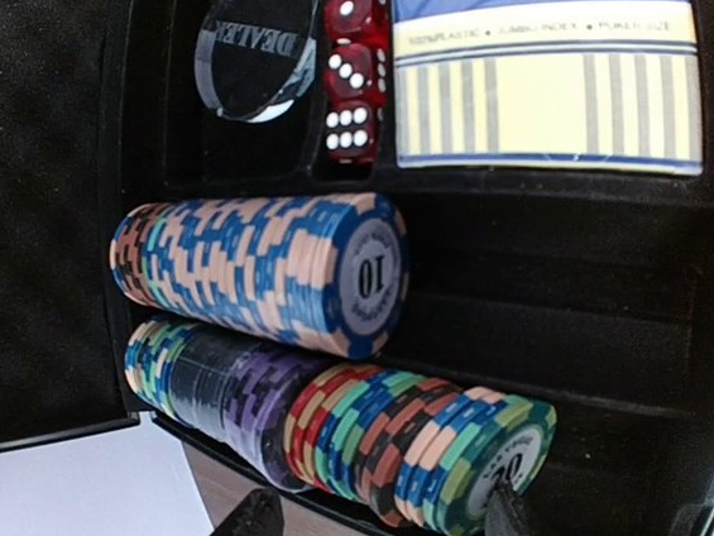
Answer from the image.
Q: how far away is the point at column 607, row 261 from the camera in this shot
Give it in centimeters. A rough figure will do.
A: The range from the camera to the point at column 607, row 261 is 9 centimeters.
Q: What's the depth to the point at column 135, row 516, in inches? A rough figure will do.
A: The range from the camera to the point at column 135, row 516 is 9 inches.
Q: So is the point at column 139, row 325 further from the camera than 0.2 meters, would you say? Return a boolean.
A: False
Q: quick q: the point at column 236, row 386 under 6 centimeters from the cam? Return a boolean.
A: False
